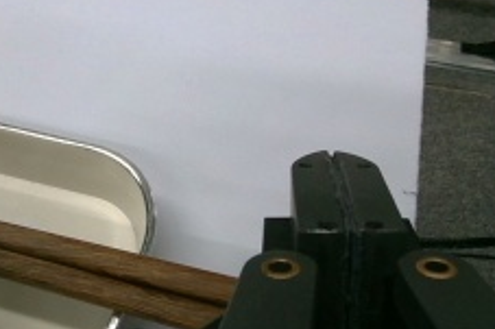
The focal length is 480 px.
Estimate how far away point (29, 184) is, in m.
0.15
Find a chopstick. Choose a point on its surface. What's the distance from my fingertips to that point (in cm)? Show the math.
Where the fingertips would meet: pixel (328, 190), depth ≈ 11.2 cm
Chopstick: pixel (155, 288), depth ≈ 9.1 cm
Ahead = object depth − fingertip depth = 9.1 − 11.2 = -2.1 cm
Right of the fingertips ≈ -3.5 cm
Down from the fingertips ≈ 1.8 cm
Distance = √(ahead² + right² + down²) = √((-2.1)² + (-3.5)² + 1.8²) = 4.5 cm
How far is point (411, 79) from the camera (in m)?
0.18
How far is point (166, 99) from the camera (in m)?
0.17
